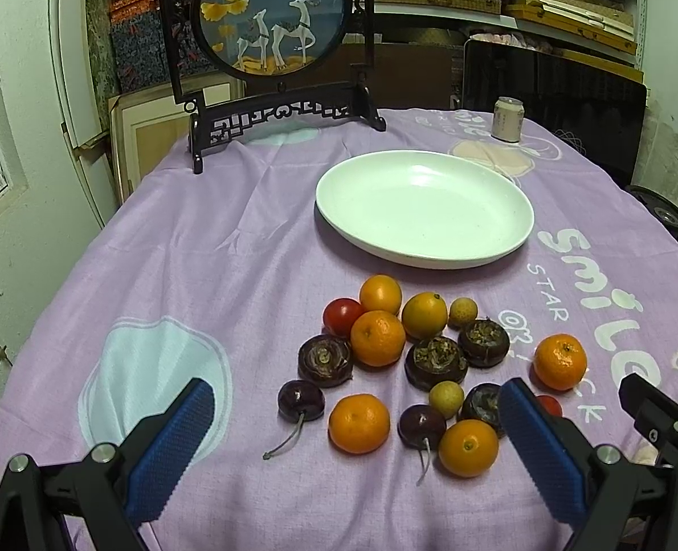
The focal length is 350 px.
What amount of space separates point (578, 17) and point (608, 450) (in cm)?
171.0

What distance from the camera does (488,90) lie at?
1148 mm

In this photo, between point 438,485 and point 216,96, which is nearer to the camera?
point 438,485

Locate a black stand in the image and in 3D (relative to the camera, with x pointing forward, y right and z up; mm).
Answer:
(272, 27), at (514, -127, 453)

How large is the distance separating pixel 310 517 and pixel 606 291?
0.353m

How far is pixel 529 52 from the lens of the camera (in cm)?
102.0

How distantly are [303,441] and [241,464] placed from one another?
43 mm

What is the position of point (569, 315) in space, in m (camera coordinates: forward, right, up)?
(0.279, 0.218, -0.038)

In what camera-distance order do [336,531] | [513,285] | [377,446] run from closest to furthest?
[336,531] → [377,446] → [513,285]

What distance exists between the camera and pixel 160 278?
33.8 centimetres

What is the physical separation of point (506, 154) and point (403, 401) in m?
0.530

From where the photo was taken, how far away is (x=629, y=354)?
0.770ft

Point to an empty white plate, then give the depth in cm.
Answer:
(424, 215), 40.2 cm

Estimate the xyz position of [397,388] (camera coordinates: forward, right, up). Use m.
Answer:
(0.235, 0.041, -0.079)

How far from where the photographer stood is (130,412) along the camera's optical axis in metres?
0.217

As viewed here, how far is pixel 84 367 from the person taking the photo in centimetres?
25.0

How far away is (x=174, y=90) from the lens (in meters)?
0.511

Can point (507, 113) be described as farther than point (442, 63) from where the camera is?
No

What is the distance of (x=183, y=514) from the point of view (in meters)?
0.162
